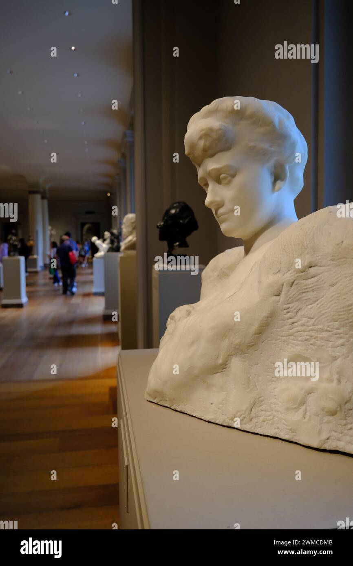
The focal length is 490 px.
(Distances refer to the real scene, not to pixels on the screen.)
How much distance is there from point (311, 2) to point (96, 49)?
6.36 m

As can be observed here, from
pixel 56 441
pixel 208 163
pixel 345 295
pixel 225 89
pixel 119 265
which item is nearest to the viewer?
pixel 345 295

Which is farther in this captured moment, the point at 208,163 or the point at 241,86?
the point at 241,86

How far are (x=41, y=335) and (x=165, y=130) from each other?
183 inches

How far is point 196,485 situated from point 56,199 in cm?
3306

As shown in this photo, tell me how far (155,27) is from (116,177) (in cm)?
1627

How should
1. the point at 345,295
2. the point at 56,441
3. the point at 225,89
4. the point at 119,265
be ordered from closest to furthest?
the point at 345,295 → the point at 56,441 → the point at 225,89 → the point at 119,265

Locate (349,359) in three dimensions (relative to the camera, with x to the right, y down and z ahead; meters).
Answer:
(0.54, 0.24, 1.54)

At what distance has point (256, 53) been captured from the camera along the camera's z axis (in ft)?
13.1

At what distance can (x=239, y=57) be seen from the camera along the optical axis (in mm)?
4457

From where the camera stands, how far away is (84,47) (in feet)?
27.0

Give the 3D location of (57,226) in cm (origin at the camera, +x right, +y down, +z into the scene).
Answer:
(-824, -394, 3397)

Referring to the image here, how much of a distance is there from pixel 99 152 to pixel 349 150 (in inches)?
612

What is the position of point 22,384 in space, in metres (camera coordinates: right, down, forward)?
(-1.75, 1.15, 5.55)

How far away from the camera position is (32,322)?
9.96 metres

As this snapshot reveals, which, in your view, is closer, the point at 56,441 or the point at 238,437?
the point at 238,437

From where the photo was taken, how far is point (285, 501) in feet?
4.37

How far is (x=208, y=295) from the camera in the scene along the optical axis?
2.38 meters

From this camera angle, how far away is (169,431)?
177 cm

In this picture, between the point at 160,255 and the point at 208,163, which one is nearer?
the point at 208,163

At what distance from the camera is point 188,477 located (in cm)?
146

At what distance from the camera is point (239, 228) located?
1.95m

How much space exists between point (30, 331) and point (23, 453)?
5.50 meters
